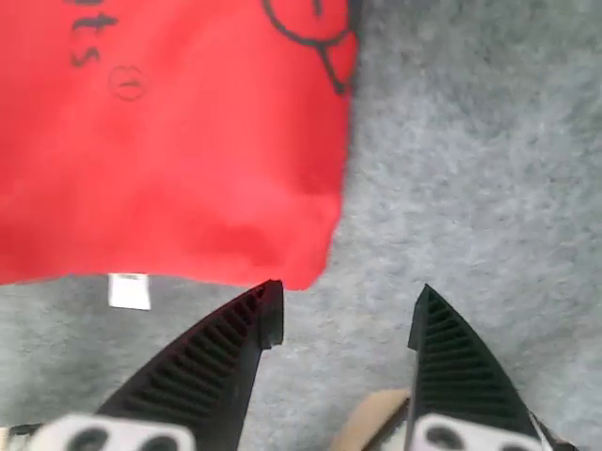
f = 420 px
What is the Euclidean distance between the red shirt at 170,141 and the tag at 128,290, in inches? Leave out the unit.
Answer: 3.1
